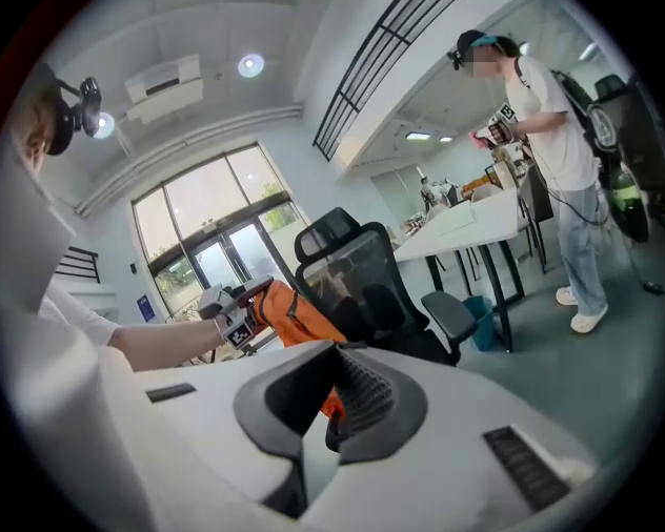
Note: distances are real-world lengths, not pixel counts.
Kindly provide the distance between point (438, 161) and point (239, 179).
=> Approx. 21.3 feet
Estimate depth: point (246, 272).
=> Approx. 10.2 feet
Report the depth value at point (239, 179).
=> Approx. 10.5 feet
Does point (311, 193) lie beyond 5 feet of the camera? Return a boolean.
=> True
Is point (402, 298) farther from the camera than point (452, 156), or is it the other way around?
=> Point (452, 156)
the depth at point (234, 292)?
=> Approx. 1.1 feet
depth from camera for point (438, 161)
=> Approx. 14.9 feet
